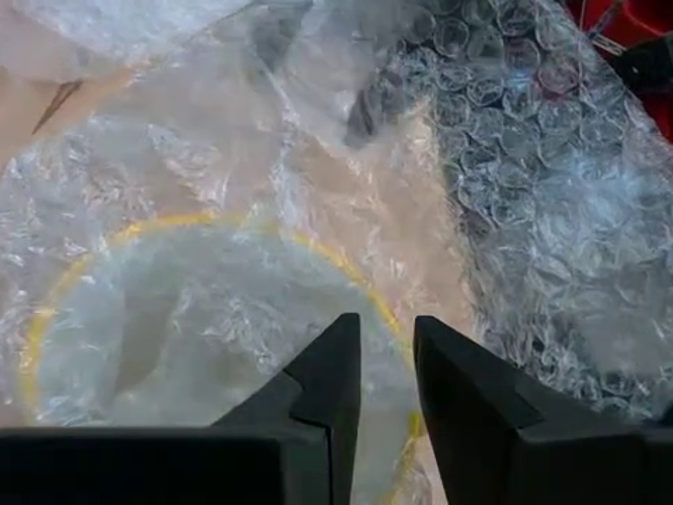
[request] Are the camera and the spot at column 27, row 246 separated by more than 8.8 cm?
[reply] yes
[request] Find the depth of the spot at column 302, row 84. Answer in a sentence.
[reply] The distance between the lens and the spot at column 302, row 84 is 26.9 cm.
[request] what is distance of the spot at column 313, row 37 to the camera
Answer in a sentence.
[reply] The camera sees the spot at column 313, row 37 at a depth of 27.6 cm.
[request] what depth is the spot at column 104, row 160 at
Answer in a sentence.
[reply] The camera is separated from the spot at column 104, row 160 by 21.1 cm.
